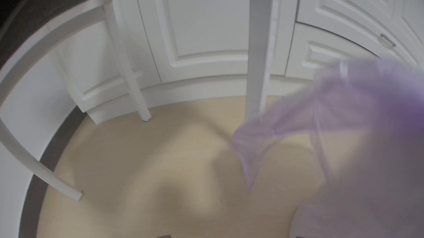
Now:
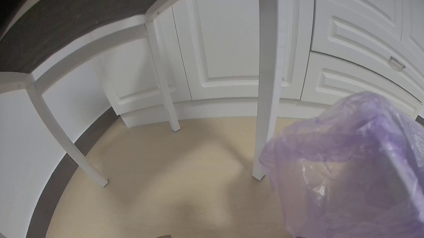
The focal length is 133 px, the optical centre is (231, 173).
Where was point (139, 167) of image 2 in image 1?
[112, 168]
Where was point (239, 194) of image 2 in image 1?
[227, 187]
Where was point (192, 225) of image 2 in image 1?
[179, 229]
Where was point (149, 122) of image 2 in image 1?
[119, 114]
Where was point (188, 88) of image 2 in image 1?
[157, 70]
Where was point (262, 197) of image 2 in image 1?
[252, 187]
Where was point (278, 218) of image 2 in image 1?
[272, 209]
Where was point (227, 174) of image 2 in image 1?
[210, 165]
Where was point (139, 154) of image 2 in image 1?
[111, 153]
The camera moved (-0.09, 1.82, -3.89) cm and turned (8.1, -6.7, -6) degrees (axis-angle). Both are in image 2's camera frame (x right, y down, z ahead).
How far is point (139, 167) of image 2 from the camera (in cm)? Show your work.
Same point in image 1: (112, 168)
Lens distortion: too large to triangulate
Depth ≈ 38.1 cm
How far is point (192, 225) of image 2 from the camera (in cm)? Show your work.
Same point in image 1: (179, 229)
Lens distortion: too large to triangulate
Depth ≈ 26.5 cm
